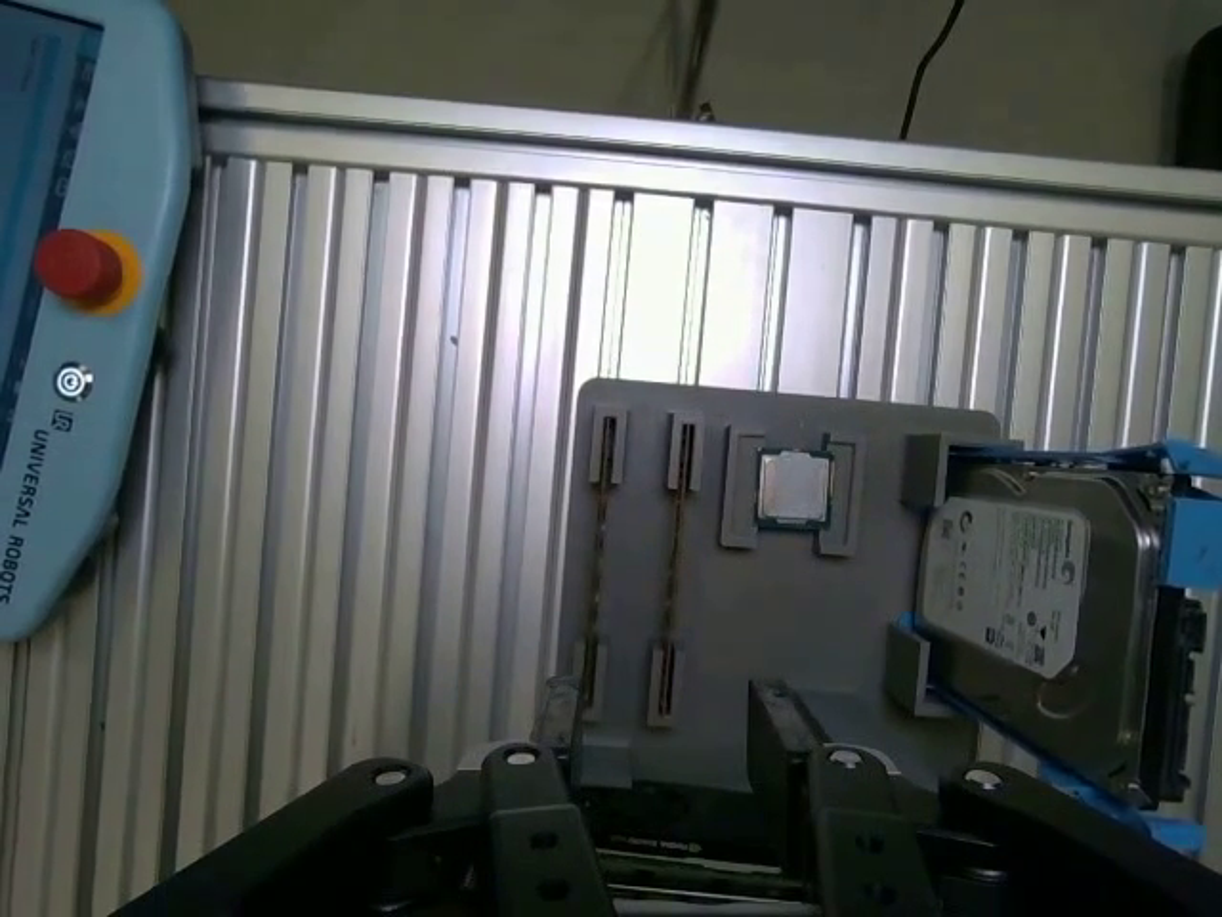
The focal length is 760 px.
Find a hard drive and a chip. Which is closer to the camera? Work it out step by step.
Hard drive: at (1032, 610), depth ≈ 27.2 cm
Chip: at (791, 488), depth ≈ 35.2 cm
Depths: 27.2 < 35.2
Closer to the camera: hard drive
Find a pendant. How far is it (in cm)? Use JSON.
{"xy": [113, 440], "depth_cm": 33.3}
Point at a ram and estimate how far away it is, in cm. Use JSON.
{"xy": [673, 556], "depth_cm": 36.2}
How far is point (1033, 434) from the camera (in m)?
0.371
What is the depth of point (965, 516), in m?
0.322
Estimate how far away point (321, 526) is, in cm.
37.0
